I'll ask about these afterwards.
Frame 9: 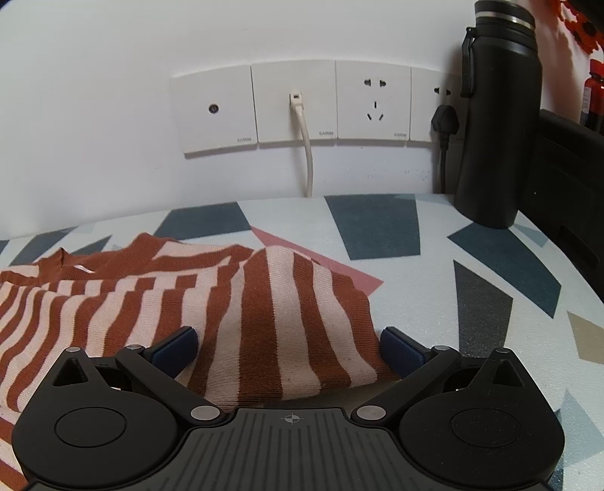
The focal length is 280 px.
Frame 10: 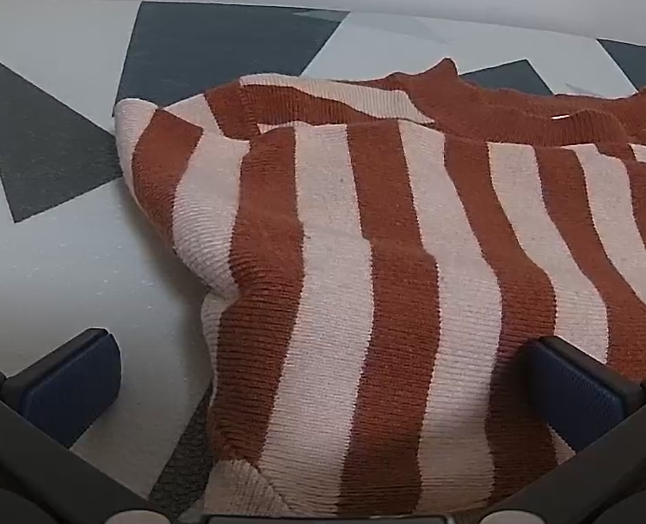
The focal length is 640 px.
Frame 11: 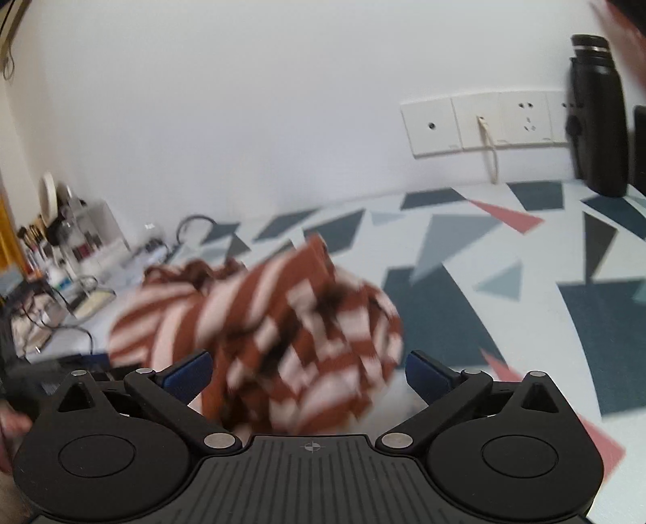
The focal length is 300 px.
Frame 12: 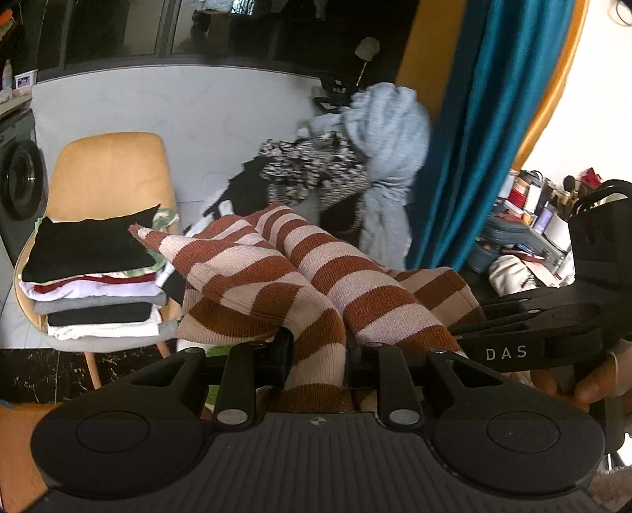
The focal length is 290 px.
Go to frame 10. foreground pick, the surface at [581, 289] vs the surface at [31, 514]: the surface at [31, 514]
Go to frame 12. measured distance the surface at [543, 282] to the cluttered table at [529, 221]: 0.281m
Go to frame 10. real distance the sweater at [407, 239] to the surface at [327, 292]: 0.036m
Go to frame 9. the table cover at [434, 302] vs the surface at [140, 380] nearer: the surface at [140, 380]
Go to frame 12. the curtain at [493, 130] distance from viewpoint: 0.493m
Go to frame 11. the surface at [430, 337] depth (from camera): 0.228m
